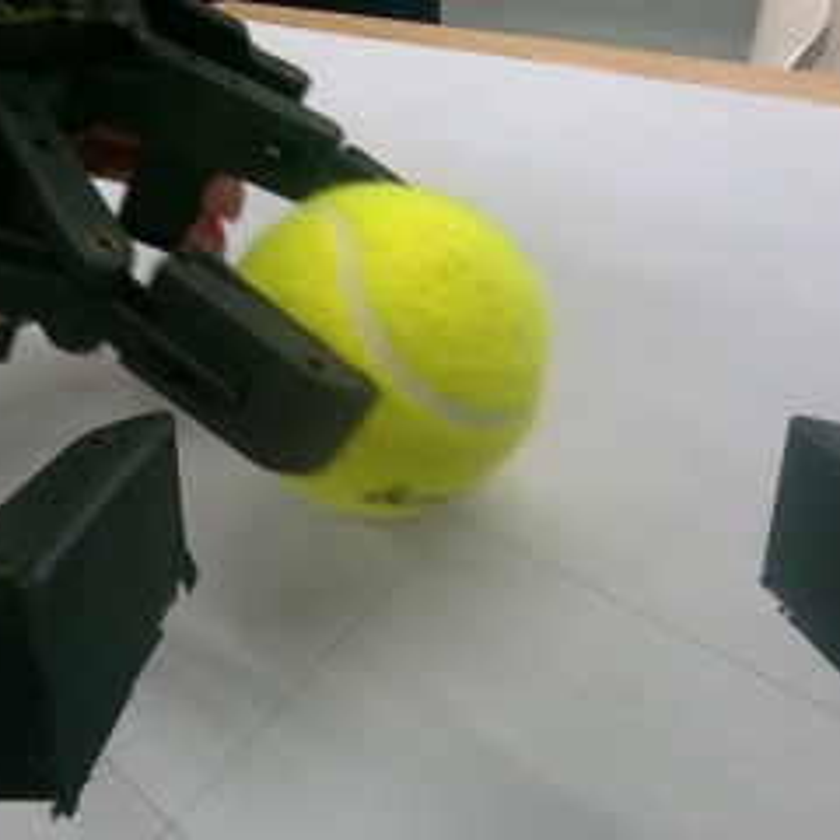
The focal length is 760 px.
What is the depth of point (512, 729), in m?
0.153
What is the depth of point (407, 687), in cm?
16.2
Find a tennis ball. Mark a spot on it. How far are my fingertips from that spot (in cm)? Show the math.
Where the fingertips would meet: at (464, 478), depth ≈ 11.2 cm
Tennis ball: at (397, 274), depth ≈ 13.7 cm
Ahead = object depth - fingertip depth = 13.7 - 11.2 = 2.5 cm
Right of the fingertips ≈ -1.0 cm
Down from the fingertips ≈ -3.5 cm
Straight-line distance = √(ahead² + right² + down²) = √(2.5² + (-1.0)² + (-3.5)²) = 4.4 cm
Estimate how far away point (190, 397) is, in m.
0.127
